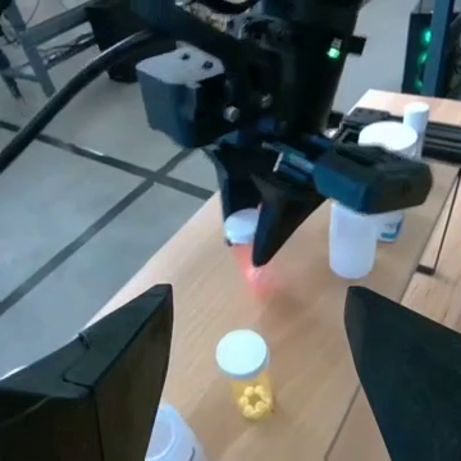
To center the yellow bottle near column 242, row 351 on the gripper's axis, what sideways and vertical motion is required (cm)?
left by 0.4 / down by 7.4
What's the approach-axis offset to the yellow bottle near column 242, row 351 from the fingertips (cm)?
8.3
